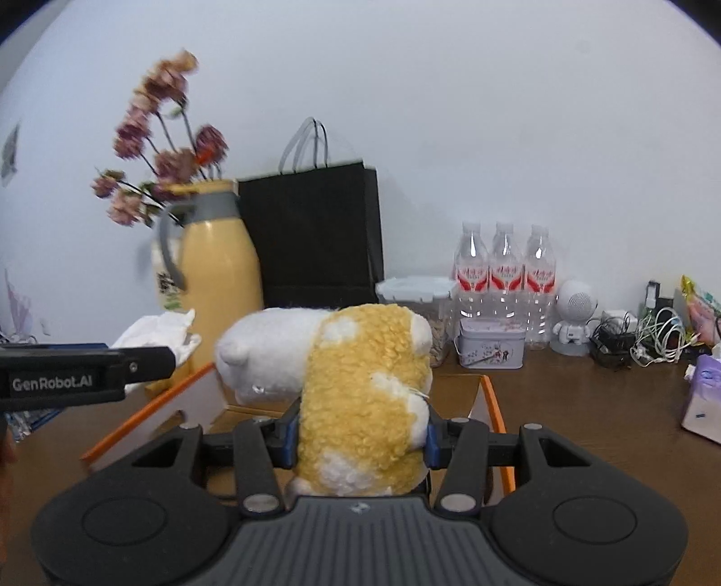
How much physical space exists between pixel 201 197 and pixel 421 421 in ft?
1.52

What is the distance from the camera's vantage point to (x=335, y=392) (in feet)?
0.37

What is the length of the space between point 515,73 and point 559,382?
0.56 m

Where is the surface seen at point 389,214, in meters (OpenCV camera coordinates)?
(0.050, -0.205, 0.594)

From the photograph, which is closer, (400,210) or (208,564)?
(208,564)

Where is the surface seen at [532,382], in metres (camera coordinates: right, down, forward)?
(0.249, 0.083, 0.440)

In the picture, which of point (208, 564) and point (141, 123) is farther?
point (141, 123)

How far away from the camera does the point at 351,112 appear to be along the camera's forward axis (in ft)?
1.79

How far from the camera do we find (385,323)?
137 millimetres

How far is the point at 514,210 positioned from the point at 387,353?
1.745 feet

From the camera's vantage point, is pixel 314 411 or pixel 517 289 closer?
pixel 314 411

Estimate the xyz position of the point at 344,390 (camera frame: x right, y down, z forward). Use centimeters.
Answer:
(-0.6, 2.2, 11.4)

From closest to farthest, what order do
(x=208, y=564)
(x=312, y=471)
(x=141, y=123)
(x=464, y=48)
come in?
(x=208, y=564) < (x=312, y=471) < (x=141, y=123) < (x=464, y=48)

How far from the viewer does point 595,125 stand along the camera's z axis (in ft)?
1.42

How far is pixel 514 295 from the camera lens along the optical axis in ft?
1.74

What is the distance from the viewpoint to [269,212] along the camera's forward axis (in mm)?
542

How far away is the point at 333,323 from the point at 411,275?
498 mm

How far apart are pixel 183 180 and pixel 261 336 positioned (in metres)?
0.48

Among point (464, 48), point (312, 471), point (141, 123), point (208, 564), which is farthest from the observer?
point (464, 48)

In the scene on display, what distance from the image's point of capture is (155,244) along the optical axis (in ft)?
1.80

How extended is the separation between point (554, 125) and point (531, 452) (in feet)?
2.09

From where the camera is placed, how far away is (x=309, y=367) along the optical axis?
13.1 cm

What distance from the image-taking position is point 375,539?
4.7 cm
